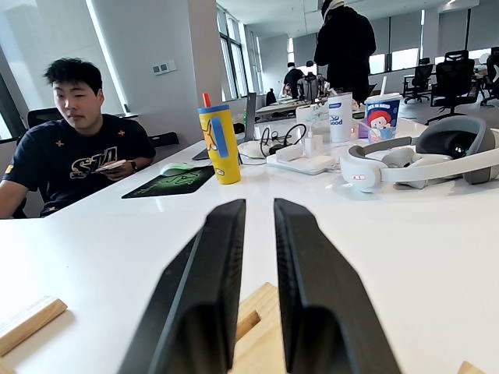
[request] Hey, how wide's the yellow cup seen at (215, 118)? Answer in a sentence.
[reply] A gripper closing on the yellow cup seen at (215, 118) needs an opening of about 7.7 centimetres.
